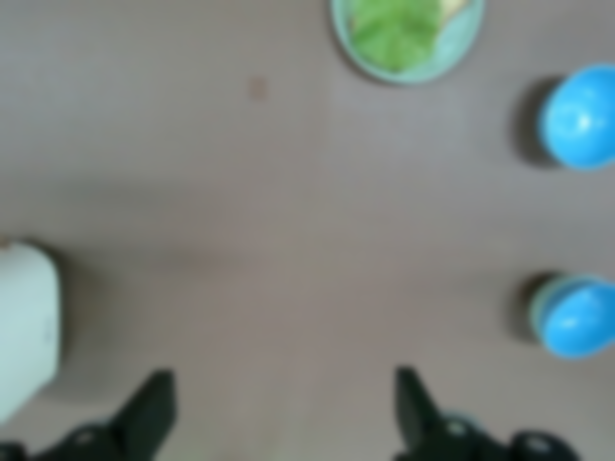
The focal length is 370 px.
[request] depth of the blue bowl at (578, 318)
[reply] roughly 59.1 cm
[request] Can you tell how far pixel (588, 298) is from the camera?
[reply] roughly 58.3 cm
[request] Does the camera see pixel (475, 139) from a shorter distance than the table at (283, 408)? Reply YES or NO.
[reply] YES
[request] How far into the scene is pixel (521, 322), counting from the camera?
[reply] roughly 62.8 cm
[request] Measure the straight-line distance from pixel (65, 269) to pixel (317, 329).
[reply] roughly 39.4 cm
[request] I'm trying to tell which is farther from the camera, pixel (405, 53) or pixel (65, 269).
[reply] pixel (65, 269)
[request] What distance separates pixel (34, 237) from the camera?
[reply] roughly 53.7 cm
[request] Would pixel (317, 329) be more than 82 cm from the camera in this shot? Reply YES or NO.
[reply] NO
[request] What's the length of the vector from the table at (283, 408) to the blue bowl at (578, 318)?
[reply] roughly 50.5 cm
